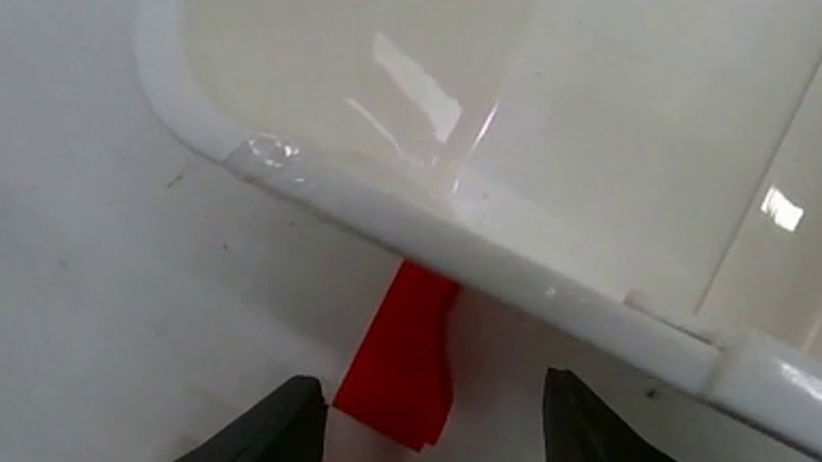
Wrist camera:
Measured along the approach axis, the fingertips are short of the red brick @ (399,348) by 1.3 centimeters.
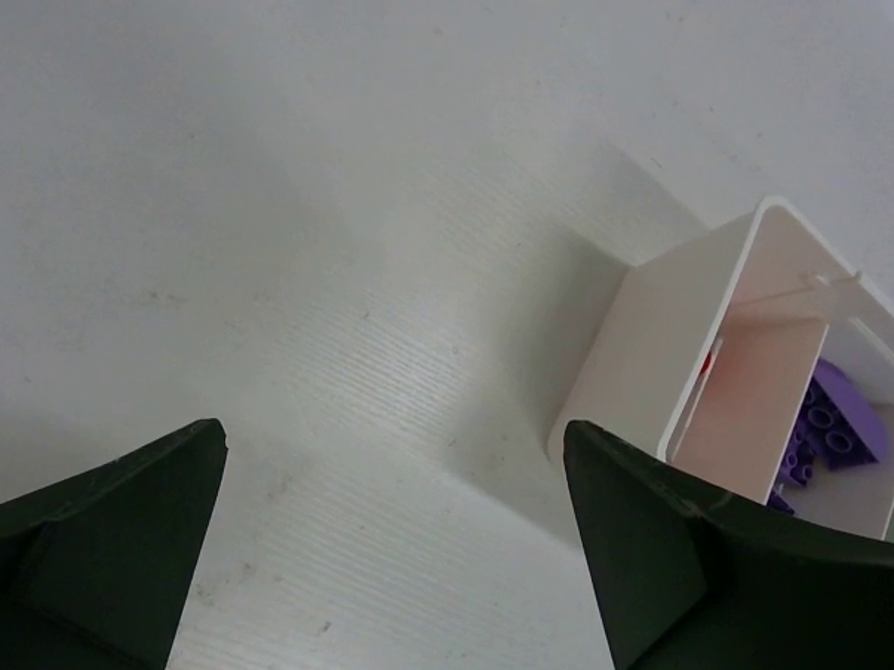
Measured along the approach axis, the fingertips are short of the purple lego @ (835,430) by 9.2 centimeters.
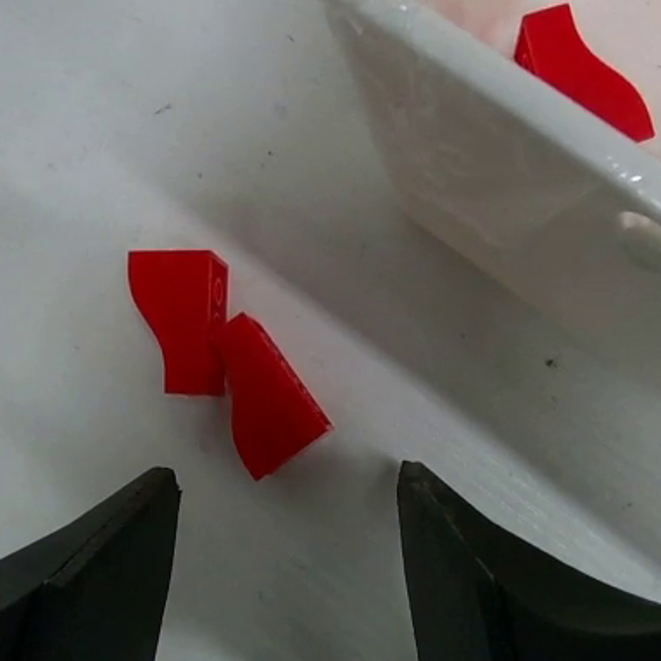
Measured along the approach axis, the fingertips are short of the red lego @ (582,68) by 5.6 centimeters.
